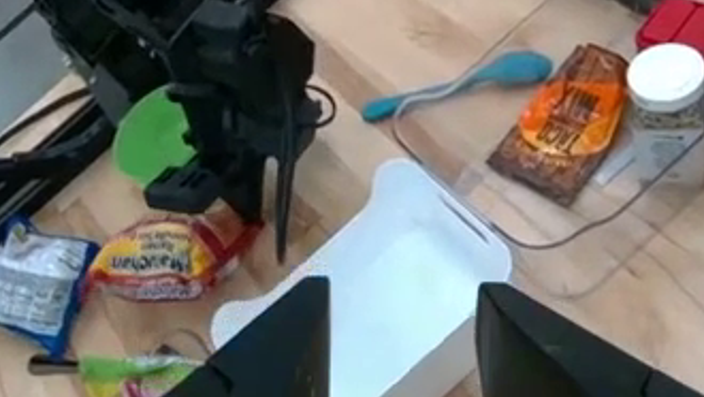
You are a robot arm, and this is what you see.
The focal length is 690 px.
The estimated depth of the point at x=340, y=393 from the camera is 522 millimeters.
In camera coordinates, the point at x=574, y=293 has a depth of 494 millimeters.
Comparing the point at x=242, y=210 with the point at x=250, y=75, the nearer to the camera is the point at x=250, y=75.
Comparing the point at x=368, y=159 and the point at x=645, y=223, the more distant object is the point at x=368, y=159.
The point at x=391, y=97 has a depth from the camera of 653 millimeters.
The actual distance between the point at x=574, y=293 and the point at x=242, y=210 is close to 289 millimeters.
